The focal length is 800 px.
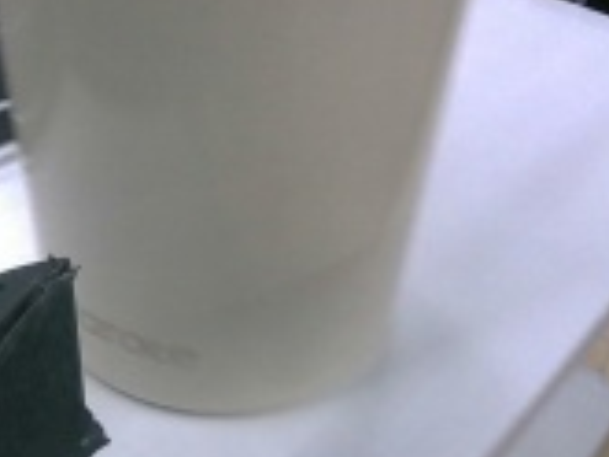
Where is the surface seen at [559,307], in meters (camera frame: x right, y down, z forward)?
(0.061, 0.019, 0.192)

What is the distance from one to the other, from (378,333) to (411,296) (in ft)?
0.082

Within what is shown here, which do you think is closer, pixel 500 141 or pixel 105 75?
pixel 105 75

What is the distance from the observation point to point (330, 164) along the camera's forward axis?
5.19 inches

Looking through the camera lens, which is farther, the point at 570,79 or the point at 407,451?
the point at 570,79

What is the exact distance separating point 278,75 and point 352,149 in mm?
20

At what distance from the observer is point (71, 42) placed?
0.121m

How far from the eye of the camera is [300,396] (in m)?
0.161

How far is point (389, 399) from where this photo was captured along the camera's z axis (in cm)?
16.5

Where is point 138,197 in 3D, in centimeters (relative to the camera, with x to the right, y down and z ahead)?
(-2.8, -0.5, 13.3)

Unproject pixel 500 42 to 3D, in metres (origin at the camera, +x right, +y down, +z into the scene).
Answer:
(0.076, -0.073, 0.314)

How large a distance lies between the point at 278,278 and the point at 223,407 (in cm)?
3.3

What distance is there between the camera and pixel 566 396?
425 millimetres

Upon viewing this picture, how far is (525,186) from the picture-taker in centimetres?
23.4

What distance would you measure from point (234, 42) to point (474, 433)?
0.092 m

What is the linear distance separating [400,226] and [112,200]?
0.183 ft

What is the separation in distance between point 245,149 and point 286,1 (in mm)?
24

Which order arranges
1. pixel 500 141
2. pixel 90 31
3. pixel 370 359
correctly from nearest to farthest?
pixel 90 31 → pixel 370 359 → pixel 500 141

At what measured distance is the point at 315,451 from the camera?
0.506ft

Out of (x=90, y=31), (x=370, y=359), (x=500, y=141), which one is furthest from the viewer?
(x=500, y=141)

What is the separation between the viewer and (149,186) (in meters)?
0.131

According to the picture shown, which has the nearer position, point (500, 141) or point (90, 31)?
point (90, 31)

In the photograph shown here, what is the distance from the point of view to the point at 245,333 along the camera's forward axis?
14.7 cm
